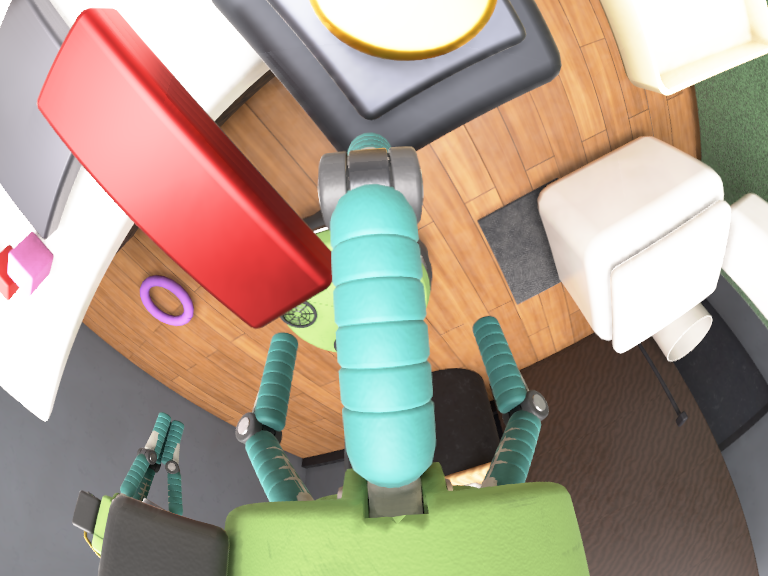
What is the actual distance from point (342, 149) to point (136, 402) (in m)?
2.275

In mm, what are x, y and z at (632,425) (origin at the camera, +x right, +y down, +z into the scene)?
(1259, 697, 1127)

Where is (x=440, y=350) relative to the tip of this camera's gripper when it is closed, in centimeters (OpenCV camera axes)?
(29.4, 32.4, 145.2)

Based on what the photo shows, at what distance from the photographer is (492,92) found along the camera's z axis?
0.332 feet

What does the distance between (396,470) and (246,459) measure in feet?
8.715

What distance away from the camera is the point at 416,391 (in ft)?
0.131

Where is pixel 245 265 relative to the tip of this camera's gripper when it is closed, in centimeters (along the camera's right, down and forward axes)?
(-3.6, -0.6, -5.4)

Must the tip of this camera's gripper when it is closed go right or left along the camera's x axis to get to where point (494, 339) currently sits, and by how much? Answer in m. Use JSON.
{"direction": "right", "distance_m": 0.051}

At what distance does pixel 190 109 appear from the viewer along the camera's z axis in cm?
5.7

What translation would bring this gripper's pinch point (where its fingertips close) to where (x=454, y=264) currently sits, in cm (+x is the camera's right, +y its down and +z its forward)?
(28.5, -9.4, 110.5)

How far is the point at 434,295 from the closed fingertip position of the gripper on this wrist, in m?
1.226

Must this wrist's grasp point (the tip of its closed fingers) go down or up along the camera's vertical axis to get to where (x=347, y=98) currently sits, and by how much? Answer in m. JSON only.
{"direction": "up", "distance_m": 0.067}

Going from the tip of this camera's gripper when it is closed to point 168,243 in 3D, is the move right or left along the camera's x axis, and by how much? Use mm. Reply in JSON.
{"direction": "left", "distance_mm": 58}

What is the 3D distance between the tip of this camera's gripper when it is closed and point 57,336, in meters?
0.417

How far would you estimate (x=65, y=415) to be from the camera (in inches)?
39.92

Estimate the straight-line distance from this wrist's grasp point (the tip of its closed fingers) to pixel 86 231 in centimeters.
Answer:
22.8

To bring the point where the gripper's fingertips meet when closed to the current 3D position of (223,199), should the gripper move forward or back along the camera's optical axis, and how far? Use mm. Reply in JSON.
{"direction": "back", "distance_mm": 67}

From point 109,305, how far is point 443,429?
6.362 ft

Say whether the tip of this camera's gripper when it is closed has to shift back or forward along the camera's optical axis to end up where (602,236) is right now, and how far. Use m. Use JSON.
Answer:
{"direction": "forward", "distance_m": 0.570}

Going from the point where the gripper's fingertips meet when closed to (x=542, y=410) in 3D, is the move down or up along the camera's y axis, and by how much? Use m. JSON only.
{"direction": "down", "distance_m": 0.050}
